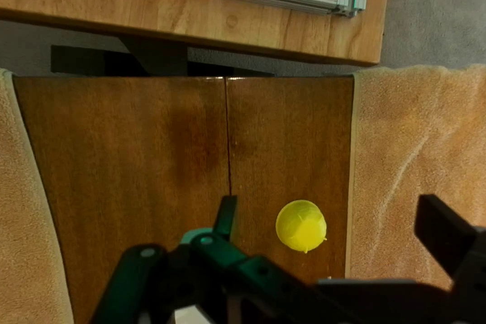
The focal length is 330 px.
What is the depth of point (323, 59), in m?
0.449
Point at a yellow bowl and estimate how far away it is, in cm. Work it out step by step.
Position in the image: (301, 226)
Endpoints: (288, 203), (313, 249)
Size in the image = sqrt((313 - 288)**2 + (249 - 203)**2) = 52 px
True size ~ 5.9 cm
Depth = focal length * true size / size in the image = 330 * 5.9 / 52 = 37.4 cm
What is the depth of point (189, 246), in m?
0.113
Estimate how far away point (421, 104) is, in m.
0.399
